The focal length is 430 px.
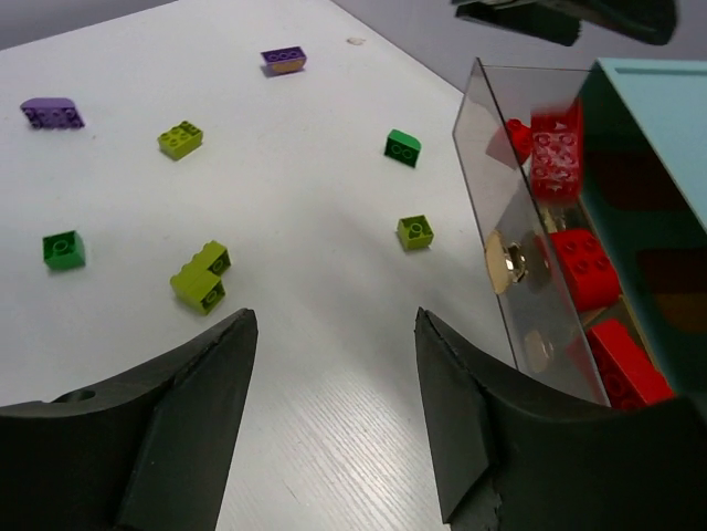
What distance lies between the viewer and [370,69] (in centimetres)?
69.3

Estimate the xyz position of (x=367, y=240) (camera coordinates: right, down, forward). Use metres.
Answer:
(0.016, -0.037, 0.508)

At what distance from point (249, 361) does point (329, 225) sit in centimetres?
38.5

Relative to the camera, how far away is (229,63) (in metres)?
0.667

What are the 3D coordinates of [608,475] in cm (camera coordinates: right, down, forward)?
(2.7, 2.1, 4.5)

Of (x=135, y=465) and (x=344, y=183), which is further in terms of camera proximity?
(x=344, y=183)

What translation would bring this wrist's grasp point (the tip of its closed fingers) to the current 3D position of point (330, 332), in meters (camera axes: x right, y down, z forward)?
(-0.017, 0.045, 0.291)

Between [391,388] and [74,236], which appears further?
[74,236]

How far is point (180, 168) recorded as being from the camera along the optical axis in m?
0.542

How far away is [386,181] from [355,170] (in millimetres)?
43

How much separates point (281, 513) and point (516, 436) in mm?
348

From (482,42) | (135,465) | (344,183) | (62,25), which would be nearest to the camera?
(135,465)

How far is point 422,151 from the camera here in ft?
1.966

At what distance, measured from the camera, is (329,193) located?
0.542m

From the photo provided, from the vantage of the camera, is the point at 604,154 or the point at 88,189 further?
the point at 88,189

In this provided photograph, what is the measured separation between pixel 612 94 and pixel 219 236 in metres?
0.402

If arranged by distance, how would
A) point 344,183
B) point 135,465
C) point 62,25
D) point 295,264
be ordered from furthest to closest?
point 62,25 → point 344,183 → point 295,264 → point 135,465

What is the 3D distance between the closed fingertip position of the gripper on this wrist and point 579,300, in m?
0.206

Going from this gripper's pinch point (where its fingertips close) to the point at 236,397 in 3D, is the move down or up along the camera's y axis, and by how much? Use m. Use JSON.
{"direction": "down", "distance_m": 0.020}

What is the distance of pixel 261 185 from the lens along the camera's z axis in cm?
53.9

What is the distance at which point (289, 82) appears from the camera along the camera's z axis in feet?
2.146

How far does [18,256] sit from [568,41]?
543 mm

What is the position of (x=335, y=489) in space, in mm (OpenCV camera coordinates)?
(-16, 184, 363)

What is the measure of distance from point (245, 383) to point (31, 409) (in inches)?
2.96

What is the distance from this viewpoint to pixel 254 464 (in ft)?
1.208

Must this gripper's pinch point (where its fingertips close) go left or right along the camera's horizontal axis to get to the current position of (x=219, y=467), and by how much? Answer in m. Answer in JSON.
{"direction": "left", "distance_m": 0.028}

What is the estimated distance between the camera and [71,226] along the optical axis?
481mm
